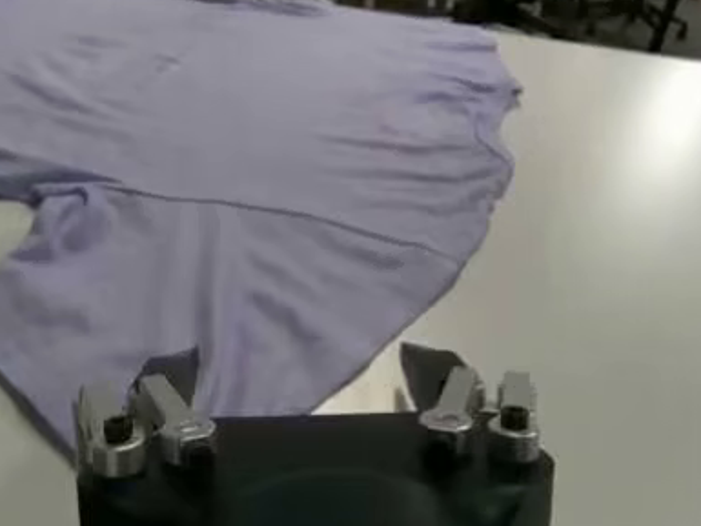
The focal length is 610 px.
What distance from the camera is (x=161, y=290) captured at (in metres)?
0.268

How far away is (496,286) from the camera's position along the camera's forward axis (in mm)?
297

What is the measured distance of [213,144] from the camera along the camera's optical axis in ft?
1.233

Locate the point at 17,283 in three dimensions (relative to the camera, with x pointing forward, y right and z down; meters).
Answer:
(0.261, -0.149, 0.009)

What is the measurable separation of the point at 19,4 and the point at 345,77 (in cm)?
33.0

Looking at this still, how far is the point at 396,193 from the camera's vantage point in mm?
352

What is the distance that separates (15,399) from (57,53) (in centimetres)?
35.2

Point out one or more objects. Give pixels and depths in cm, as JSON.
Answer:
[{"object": "sleeve", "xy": [259, 319], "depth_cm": 26.0}]

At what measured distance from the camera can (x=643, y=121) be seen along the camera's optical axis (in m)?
0.473

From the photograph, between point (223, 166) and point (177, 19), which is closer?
point (223, 166)

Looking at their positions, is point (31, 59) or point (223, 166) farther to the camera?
point (31, 59)

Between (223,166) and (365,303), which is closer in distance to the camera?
(365,303)

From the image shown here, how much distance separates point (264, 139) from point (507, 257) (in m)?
0.173

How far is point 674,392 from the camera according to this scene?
0.832ft

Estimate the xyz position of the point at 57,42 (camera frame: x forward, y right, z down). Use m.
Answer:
(0.487, -0.243, -0.182)

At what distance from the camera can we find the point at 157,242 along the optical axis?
0.965 feet

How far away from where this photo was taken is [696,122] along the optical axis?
18.89 inches

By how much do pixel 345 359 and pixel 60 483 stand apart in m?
0.114
